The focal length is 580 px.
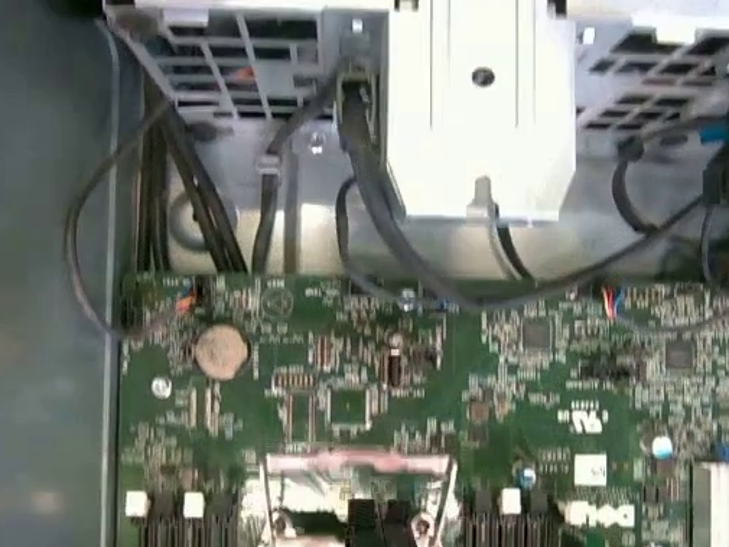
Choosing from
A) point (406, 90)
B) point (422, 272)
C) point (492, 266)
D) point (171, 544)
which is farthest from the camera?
point (492, 266)

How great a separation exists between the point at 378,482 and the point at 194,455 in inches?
2.82

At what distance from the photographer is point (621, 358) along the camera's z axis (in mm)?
228

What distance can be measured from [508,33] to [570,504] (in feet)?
0.518

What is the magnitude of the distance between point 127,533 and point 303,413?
0.080 metres

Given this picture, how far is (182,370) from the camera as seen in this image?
217 millimetres

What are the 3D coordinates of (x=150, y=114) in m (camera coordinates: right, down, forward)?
(-0.078, -0.058, 0.209)

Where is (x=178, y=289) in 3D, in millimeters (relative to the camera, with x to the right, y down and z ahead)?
(-72, 6, 219)

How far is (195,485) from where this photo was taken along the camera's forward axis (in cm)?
21.4

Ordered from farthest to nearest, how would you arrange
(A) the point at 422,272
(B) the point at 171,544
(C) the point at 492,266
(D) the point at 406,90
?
(C) the point at 492,266
(B) the point at 171,544
(A) the point at 422,272
(D) the point at 406,90

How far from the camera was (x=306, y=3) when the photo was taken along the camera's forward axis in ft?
0.491

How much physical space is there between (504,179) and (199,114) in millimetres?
134

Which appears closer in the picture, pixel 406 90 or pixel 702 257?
pixel 406 90

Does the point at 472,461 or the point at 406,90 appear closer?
the point at 406,90

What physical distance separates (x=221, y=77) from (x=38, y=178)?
0.221 ft

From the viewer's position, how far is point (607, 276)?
224 millimetres

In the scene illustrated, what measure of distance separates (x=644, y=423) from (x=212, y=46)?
8.20 inches

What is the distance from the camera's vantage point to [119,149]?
0.648 ft

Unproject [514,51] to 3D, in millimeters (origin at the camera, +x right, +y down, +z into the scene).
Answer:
(38, -56, 149)

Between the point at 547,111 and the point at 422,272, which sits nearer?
the point at 547,111

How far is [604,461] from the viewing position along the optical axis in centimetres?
22.4

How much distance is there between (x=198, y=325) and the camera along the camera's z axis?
0.717 ft

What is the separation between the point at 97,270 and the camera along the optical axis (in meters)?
0.201
